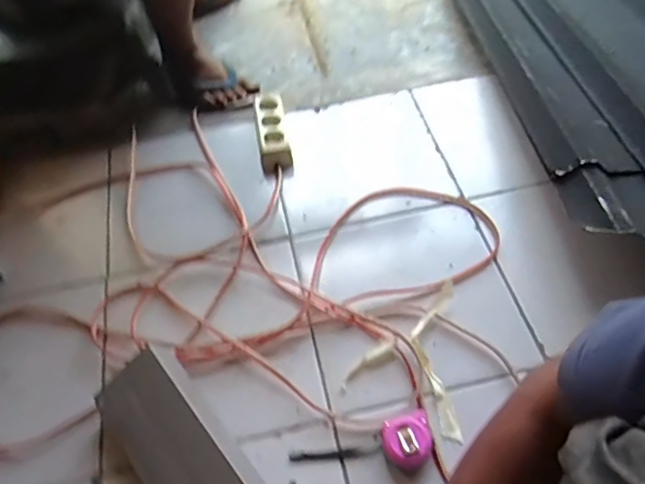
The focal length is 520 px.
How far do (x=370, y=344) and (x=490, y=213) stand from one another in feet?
0.975

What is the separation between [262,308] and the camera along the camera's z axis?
78.8cm

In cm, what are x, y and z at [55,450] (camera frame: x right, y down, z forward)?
(-36.2, 28.4, 70.1)

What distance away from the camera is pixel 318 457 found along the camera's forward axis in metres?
0.644

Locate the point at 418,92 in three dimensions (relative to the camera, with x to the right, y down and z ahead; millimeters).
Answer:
(188, -291, 1006)

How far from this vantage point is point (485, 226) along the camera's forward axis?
2.694 ft

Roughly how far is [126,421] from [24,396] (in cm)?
19.1

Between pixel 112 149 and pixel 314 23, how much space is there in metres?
0.602

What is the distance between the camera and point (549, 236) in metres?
0.805

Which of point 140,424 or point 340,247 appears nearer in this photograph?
point 140,424

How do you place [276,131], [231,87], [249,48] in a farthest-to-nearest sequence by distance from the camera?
[249,48] > [231,87] > [276,131]

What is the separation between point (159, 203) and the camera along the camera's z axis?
89.2 centimetres

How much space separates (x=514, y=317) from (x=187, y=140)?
2.175 feet

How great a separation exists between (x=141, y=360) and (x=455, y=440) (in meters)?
0.407

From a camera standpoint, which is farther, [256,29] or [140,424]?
[256,29]

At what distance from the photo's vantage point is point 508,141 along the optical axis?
922 millimetres

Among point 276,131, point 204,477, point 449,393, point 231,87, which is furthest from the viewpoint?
point 231,87

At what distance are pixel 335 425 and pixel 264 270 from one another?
25.5cm

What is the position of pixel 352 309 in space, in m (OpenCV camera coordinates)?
(0.042, 0.096, 0.731)

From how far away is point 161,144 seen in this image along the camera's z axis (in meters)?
0.986

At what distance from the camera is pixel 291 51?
1.160 m

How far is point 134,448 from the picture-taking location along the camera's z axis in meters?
0.617

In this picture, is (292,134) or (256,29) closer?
(292,134)
